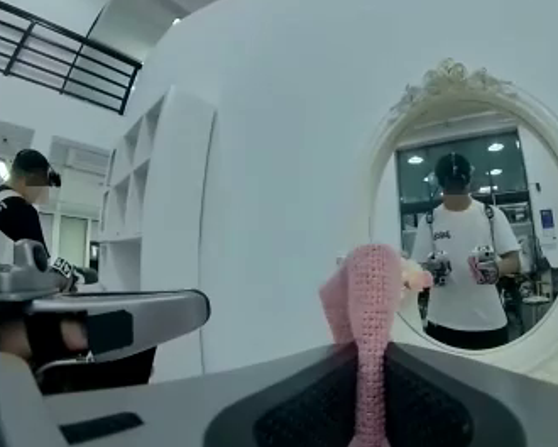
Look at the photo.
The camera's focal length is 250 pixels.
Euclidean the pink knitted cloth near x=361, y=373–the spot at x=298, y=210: 724 millimeters
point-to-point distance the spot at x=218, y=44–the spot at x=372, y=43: 1123 millimeters
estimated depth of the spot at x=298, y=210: 809 millimeters
